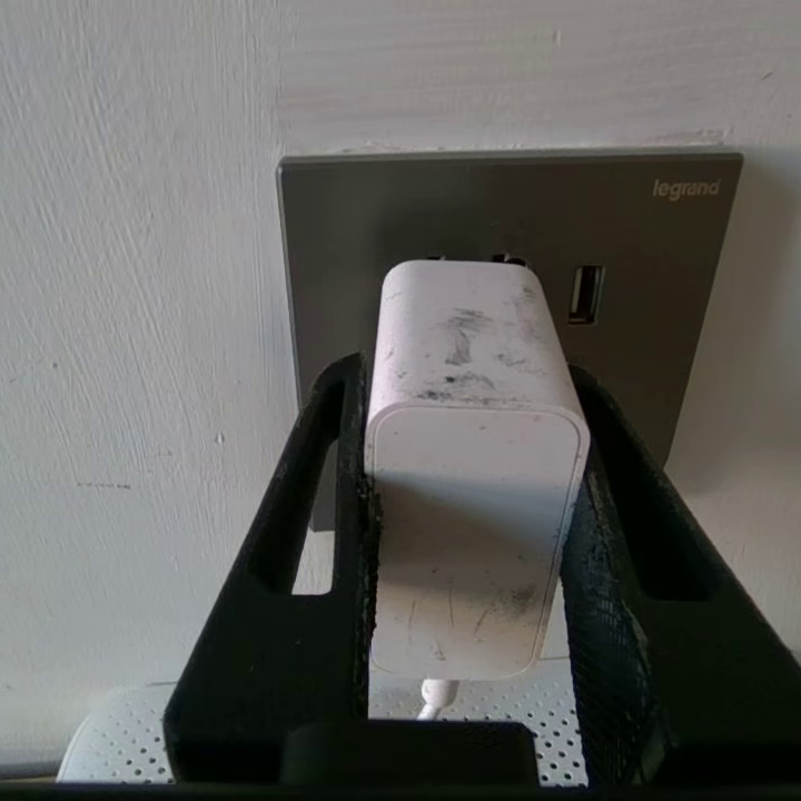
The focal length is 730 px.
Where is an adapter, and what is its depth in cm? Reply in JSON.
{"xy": [472, 491], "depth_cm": 9.8}
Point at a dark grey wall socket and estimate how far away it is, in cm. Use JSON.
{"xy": [511, 211], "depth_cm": 13.9}
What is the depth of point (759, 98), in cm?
13.6
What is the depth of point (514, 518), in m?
0.101
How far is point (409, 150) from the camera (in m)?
0.140
